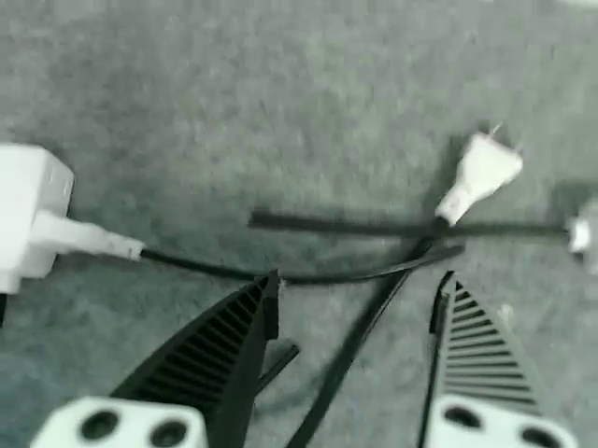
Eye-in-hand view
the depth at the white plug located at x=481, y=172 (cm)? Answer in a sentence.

Along the camera's viewing axis, the white plug located at x=481, y=172 is 17.0 centimetres out.

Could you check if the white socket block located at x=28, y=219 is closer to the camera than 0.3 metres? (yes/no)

yes

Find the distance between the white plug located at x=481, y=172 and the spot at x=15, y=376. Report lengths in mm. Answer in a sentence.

The white plug located at x=481, y=172 and the spot at x=15, y=376 sit about 198 millimetres from each other.

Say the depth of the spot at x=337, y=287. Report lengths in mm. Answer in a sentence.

From where the picture was taken, the spot at x=337, y=287 is about 167 millimetres away.

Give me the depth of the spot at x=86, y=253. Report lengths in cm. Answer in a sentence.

The spot at x=86, y=253 lies at roughly 17.5 centimetres from the camera.

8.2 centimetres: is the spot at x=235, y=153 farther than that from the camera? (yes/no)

yes

